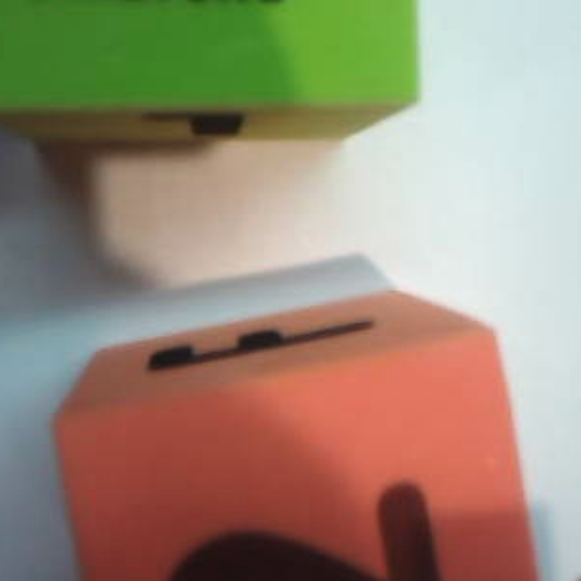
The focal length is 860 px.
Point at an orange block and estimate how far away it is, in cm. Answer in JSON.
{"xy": [295, 484], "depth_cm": 9.2}
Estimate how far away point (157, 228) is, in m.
0.142
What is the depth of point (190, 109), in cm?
9.8
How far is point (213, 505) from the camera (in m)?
0.091
